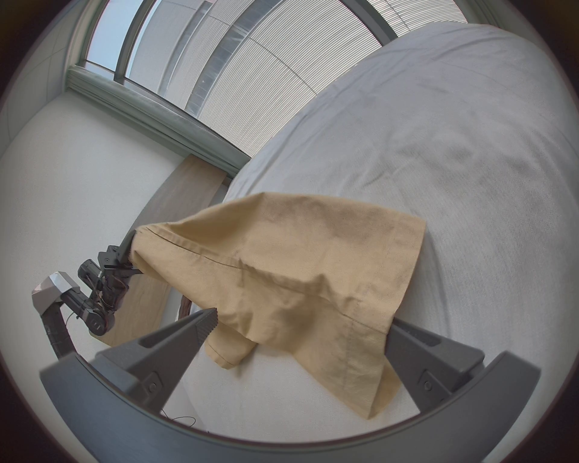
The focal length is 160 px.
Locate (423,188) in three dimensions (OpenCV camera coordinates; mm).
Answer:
(129, -41, 118)

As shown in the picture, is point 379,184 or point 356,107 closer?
point 379,184

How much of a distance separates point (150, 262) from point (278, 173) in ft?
1.302

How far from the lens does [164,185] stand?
93.8cm

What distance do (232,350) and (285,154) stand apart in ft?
1.802

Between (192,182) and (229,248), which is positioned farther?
(192,182)

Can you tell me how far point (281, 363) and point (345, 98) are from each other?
0.625m

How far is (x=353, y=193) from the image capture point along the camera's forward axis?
18.9cm

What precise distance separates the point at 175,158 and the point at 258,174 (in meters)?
1.103

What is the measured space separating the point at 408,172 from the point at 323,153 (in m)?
0.199

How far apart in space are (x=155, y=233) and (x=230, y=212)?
0.150 meters

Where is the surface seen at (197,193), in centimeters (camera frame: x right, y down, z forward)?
(-72.2, -29.7, 109.8)

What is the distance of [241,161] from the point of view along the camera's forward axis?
1246 mm

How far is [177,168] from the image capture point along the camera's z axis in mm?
1051

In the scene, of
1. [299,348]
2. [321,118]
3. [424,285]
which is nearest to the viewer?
[424,285]

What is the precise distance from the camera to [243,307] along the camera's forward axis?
18.5 centimetres

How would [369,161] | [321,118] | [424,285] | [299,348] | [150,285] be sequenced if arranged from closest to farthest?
[424,285] → [299,348] → [369,161] → [321,118] → [150,285]

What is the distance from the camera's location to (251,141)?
49.42 inches

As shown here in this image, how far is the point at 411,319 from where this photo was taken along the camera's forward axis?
88 millimetres

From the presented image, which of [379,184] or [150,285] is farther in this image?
[150,285]

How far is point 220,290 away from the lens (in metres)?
0.201

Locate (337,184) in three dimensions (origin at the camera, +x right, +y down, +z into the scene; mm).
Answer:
(73, -70, 222)

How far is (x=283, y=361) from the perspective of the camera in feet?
0.501
